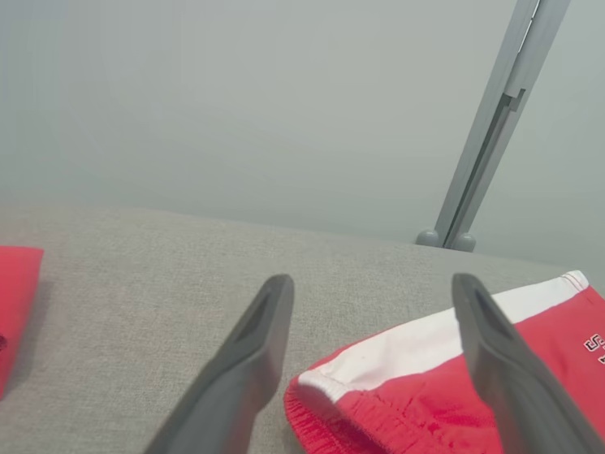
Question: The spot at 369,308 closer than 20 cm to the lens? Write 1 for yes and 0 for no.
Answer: 0

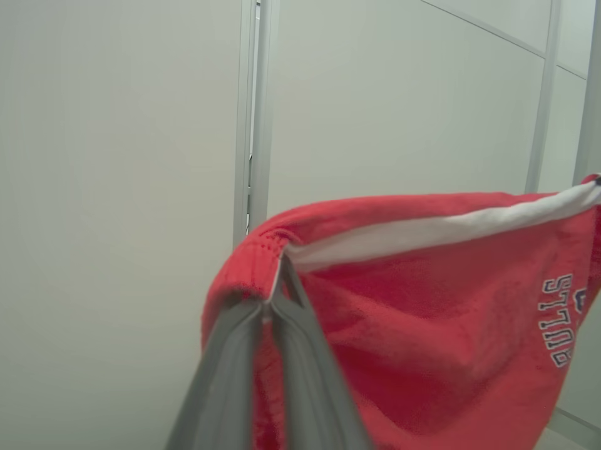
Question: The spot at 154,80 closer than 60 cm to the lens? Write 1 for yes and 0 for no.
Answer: 1

